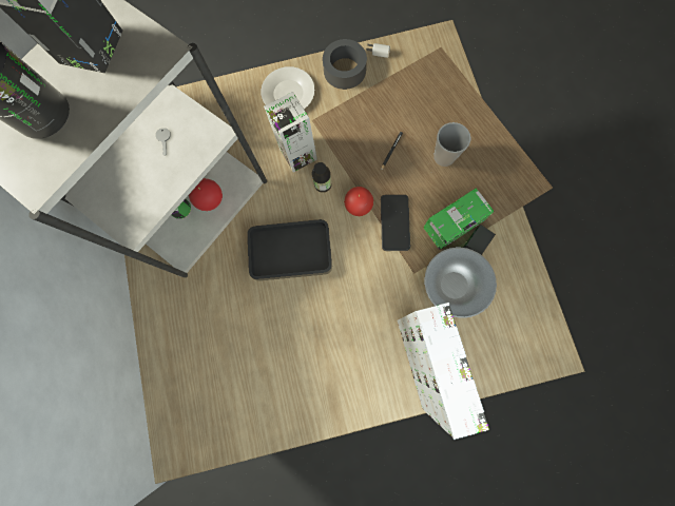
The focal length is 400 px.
Question: Can you tell how far the phone @ 394,222 is from the camera, in centimeters? Format: JSON
Answer: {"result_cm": 97.7}

Question: Which has the larger depth value, the surface at 436,380 or the plate @ 288,83? Format: JSON
Answer: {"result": "plate @ 288,83"}

Question: Has the cup @ 450,141 got more than 49 centimetres of space between it and the camera? Format: JSON
Answer: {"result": true}

Question: am i right that the surface at 294,83 is further from camera than the surface at 199,188
Format: JSON
Answer: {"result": true}

Question: Tell me how far it is between the phone @ 394,222 and the cup @ 450,141. Give it in centimeters. Format: JSON
Answer: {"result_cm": 24.7}

